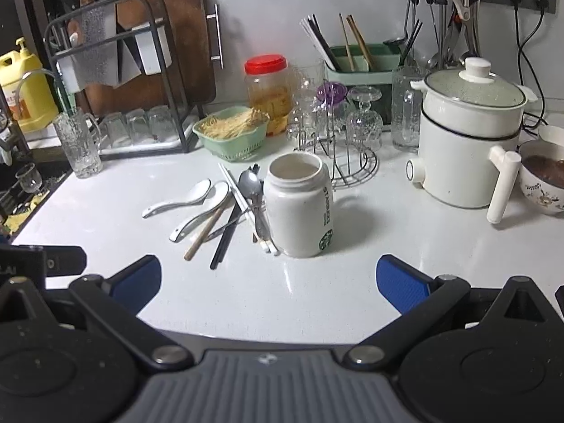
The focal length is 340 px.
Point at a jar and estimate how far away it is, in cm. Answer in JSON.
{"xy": [267, 72], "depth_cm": 67.2}
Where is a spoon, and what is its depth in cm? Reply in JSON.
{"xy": [219, 197], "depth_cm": 55.2}
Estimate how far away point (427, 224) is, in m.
0.45
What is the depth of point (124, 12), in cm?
63.3
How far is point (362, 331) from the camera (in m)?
0.33
